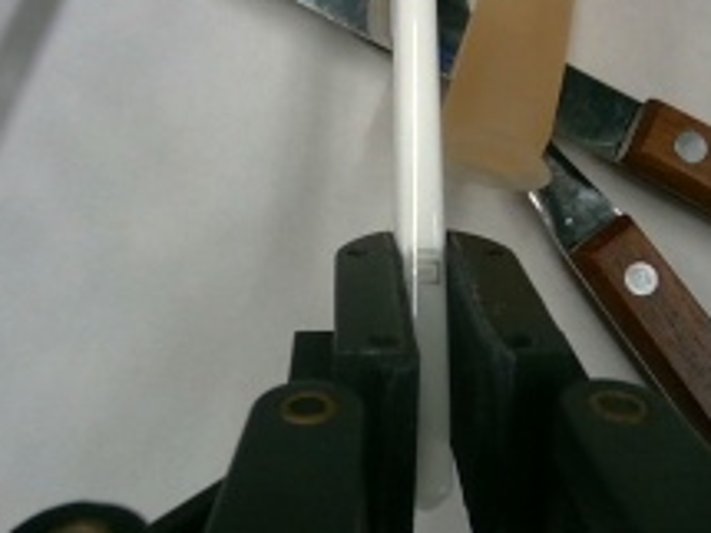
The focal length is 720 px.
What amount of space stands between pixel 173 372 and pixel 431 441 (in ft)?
0.183

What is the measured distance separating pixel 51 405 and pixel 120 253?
2.9 cm

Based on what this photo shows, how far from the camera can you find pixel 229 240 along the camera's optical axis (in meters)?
0.132

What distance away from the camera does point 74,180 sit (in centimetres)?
13.2

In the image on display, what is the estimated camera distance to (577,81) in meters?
0.129

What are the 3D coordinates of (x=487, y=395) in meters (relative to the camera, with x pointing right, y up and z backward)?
(0.014, -0.013, -0.075)

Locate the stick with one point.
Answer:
(415,44)

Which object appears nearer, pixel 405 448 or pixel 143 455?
pixel 405 448

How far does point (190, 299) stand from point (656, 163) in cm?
8.6

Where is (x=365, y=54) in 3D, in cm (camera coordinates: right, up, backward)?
(0.2, 4.1, -13.7)

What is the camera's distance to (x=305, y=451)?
0.063 meters

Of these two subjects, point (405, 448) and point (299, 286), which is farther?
point (299, 286)

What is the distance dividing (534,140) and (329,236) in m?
0.040

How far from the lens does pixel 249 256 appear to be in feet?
0.431

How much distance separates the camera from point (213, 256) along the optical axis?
0.431 ft

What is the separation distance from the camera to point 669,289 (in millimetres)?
123

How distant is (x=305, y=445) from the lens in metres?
0.064
